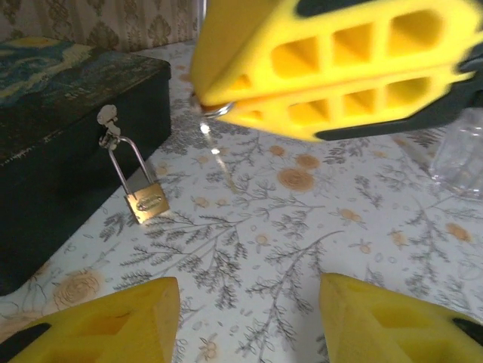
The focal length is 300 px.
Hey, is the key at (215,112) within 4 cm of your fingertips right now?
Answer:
no
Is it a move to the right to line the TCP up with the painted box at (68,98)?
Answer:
no
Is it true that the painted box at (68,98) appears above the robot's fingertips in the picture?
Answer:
yes
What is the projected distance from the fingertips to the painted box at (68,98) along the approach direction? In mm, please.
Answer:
roughly 161 mm
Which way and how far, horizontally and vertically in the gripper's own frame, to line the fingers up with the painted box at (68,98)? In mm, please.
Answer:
138 mm to the left, 31 mm up
